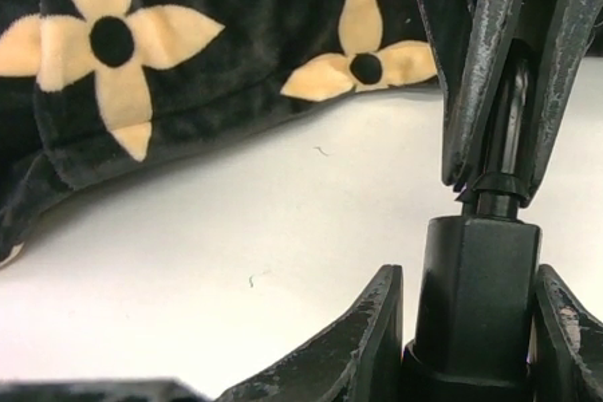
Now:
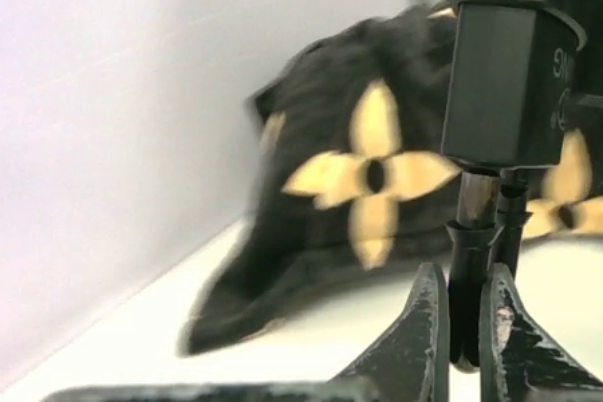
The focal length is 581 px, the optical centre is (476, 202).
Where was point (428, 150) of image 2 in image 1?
[179, 1]
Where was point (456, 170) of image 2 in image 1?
[221, 24]
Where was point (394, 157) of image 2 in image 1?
[134, 14]
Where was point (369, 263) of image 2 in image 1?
[137, 154]
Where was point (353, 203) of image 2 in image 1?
[94, 78]
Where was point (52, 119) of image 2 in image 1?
out of view
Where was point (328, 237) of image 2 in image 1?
[72, 129]
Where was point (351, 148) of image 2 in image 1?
[70, 6]
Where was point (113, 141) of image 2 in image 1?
out of view
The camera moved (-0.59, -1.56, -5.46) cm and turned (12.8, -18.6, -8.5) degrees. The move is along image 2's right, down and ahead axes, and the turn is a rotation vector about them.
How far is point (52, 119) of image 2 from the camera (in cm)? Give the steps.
Same point in image 1: out of view, so can't triangulate
Depth ≈ 58.2 cm
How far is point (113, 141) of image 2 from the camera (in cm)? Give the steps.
Same point in image 1: out of view, so can't triangulate
Depth ≈ 63.6 cm
